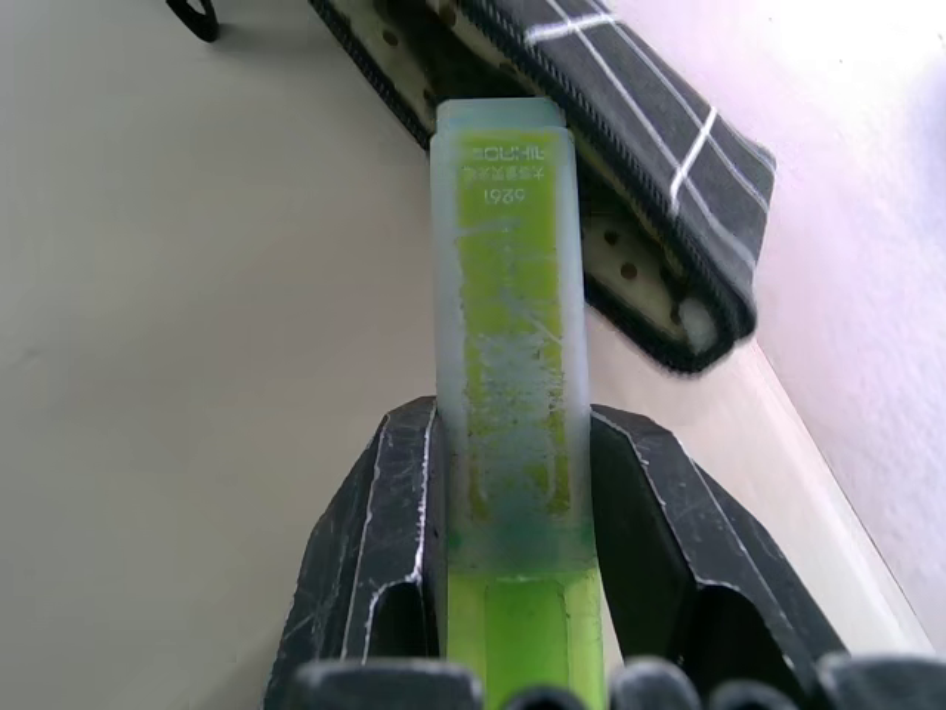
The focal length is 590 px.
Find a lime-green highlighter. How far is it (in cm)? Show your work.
Position in the image: (523, 587)
Endpoints: (438, 408), (587, 401)
Size in the image = √((587 − 438)² + (408 − 401)²) = 149 px
True size ≈ 2.3 cm
Depth = focal length × true size / size in the image = 590 × 2.3 / 149 = 9.1 cm
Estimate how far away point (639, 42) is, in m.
0.14
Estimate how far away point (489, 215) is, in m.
0.09
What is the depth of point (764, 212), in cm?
14.0
